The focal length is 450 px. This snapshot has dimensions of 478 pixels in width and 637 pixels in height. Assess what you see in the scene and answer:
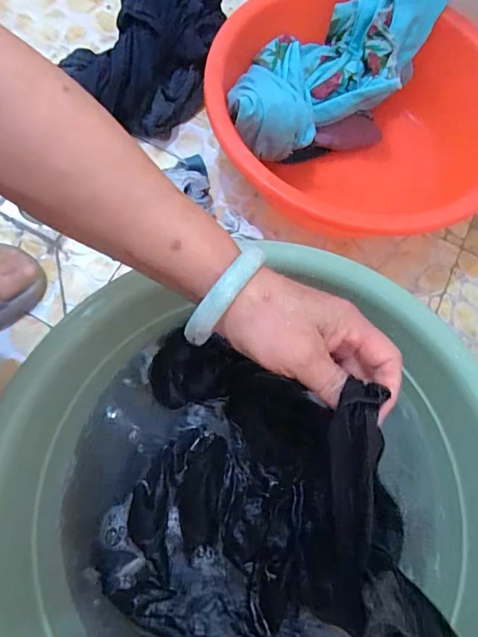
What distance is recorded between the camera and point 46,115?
9.13 inches

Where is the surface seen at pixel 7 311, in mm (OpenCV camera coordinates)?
(-278, -12, 546)

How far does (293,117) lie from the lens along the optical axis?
51.7cm

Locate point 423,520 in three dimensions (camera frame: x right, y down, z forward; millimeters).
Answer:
(180, 192, 464)

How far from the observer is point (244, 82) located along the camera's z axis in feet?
1.67

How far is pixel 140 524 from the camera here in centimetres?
44.3

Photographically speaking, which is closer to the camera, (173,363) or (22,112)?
(22,112)

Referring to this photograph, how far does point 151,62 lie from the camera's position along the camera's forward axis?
55.8 centimetres

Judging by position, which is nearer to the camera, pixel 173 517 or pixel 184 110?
pixel 173 517

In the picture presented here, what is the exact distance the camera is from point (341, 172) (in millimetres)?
644

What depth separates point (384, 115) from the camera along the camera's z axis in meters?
0.65

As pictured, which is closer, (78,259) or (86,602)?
(86,602)

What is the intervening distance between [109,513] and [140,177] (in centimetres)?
33.3

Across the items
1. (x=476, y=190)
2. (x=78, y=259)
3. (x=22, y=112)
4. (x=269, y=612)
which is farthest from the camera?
(x=78, y=259)

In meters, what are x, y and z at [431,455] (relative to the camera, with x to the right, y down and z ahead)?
(0.194, 0.134, 0.472)

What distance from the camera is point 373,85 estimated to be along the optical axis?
548 millimetres

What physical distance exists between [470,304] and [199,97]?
48.5cm

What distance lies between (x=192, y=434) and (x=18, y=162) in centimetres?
31.2

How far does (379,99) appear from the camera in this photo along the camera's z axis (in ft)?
2.06

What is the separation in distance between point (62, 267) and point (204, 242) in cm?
38.7

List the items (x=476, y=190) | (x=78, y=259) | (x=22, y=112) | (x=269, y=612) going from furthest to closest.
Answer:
(x=78, y=259) → (x=476, y=190) → (x=269, y=612) → (x=22, y=112)

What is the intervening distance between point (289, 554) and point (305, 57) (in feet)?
1.89

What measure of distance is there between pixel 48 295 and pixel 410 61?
58.5 centimetres
